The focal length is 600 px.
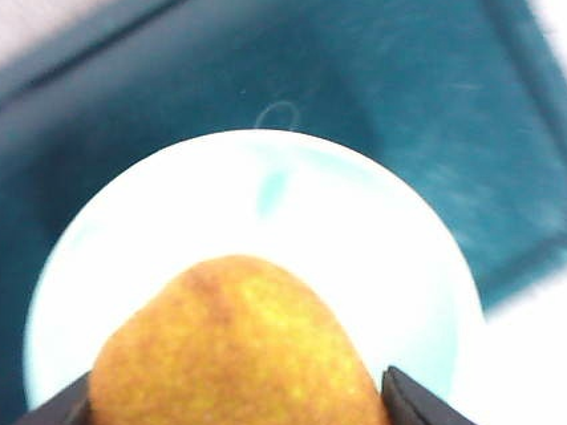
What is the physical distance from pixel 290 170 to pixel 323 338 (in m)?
0.092

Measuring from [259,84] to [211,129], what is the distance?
24mm

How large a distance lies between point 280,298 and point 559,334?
164mm

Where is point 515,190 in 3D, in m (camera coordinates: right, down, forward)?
(0.085, -0.008, 0.228)

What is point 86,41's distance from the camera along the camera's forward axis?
212mm

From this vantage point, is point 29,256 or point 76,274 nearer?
point 76,274

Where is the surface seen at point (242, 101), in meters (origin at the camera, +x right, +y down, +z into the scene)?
(-0.015, -0.040, 0.219)

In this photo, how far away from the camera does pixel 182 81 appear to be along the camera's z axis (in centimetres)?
21.6

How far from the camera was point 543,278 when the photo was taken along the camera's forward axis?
0.233m

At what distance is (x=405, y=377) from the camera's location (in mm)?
115

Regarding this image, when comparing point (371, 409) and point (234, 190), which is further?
point (234, 190)

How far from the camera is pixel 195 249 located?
0.205 m

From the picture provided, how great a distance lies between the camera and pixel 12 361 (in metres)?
0.211

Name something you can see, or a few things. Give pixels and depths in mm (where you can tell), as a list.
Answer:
- yellow-brown fruit (242,415): 100 mm
- bowl (414,272)

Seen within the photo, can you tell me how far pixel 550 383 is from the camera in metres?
0.236

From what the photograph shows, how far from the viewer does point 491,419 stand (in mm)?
234

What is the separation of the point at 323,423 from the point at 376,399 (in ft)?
0.042
